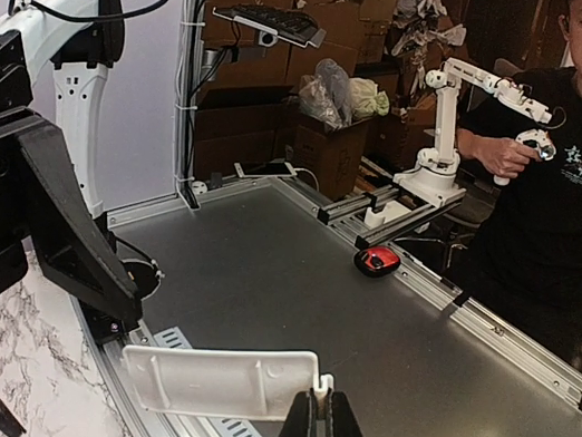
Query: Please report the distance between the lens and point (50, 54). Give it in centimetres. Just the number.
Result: 24.7
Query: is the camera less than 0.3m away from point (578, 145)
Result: no
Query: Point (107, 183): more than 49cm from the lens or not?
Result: yes
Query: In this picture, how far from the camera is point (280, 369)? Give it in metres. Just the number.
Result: 0.094
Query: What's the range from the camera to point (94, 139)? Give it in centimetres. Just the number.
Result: 41.2
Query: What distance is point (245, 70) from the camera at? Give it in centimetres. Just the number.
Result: 201.7
